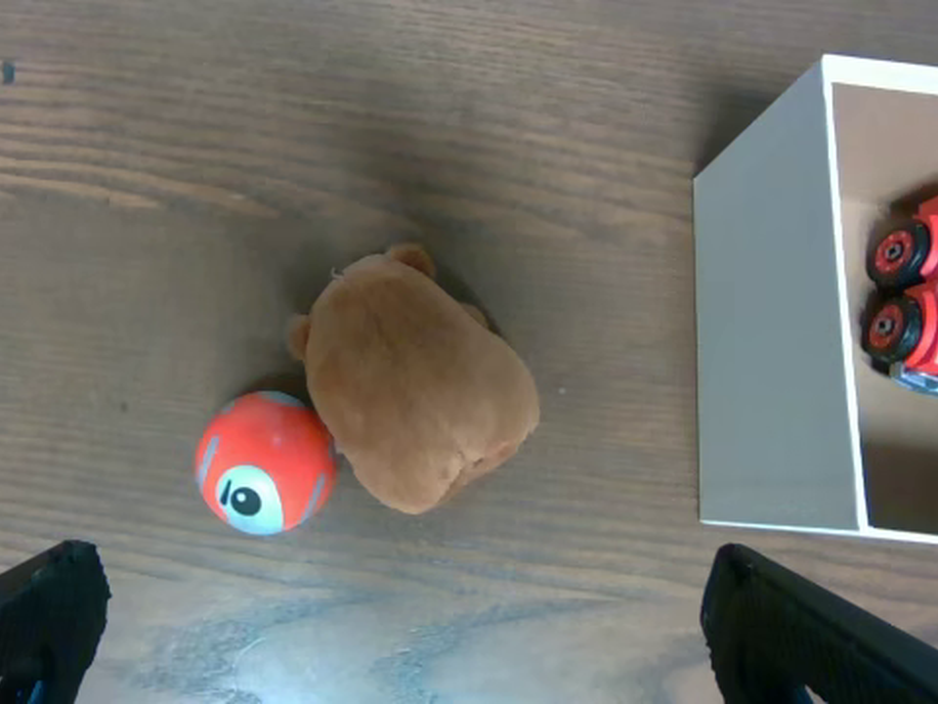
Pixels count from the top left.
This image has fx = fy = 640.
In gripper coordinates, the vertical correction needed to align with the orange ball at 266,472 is 7.7cm down.
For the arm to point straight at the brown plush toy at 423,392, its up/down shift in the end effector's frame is 4.0cm down.
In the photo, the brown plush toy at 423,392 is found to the right of the gripper.
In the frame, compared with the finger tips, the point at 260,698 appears lower.
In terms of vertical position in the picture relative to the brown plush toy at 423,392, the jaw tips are further down.
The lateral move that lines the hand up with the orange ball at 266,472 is 4.9cm to the left.
